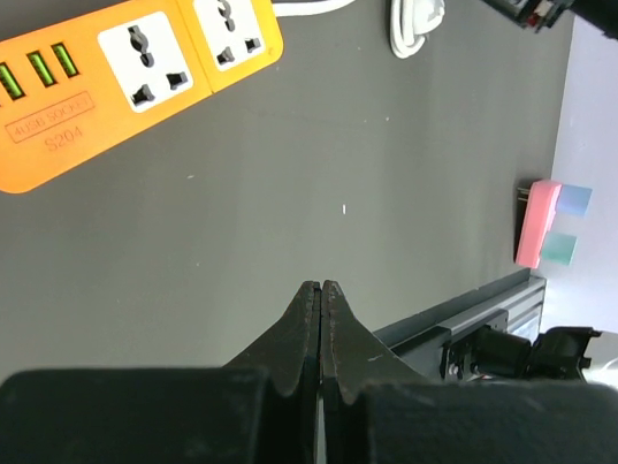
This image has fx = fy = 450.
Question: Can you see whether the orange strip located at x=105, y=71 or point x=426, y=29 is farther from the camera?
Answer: point x=426, y=29

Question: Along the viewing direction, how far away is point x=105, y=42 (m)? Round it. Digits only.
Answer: 0.18

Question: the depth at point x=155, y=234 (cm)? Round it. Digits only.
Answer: 24

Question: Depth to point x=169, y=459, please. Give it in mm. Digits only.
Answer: 30

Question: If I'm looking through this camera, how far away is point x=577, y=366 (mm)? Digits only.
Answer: 486

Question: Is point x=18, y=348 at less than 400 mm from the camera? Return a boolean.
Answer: true

